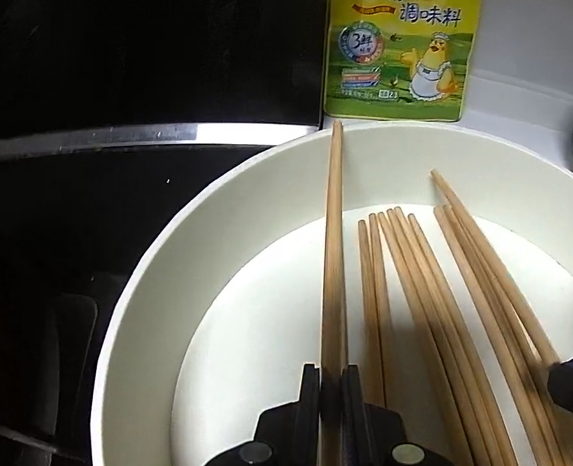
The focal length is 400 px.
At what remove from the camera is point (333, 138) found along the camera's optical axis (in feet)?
0.63

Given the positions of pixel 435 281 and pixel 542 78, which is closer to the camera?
pixel 435 281

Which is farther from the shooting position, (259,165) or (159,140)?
(159,140)

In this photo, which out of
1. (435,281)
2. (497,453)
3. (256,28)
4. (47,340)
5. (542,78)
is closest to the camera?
(497,453)

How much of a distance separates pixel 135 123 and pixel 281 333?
231 millimetres

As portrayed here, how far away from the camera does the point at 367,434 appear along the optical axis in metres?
0.08

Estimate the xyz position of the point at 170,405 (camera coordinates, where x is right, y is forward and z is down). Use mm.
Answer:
(-56, 167, 79)

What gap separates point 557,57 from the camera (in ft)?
0.94

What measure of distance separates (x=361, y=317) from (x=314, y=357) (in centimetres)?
3.1

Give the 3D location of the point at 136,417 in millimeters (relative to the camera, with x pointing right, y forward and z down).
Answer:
(-61, 136, 70)

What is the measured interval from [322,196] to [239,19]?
0.14 m

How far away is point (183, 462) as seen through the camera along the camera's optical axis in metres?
0.15

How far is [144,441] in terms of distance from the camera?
5.39 inches

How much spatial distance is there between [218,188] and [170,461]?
12.4 centimetres

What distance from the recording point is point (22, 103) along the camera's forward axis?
30.0cm

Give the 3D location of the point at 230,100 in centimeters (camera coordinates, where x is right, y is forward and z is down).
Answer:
(-4.4, 29.5, -10.3)

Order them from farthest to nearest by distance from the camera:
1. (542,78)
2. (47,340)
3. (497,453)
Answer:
(542,78), (47,340), (497,453)

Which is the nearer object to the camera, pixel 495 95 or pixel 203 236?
pixel 203 236

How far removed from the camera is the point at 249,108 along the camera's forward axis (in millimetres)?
300

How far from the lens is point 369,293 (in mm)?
197

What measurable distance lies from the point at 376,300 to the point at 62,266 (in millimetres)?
210

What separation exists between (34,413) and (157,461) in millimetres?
64

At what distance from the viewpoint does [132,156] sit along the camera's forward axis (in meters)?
0.31
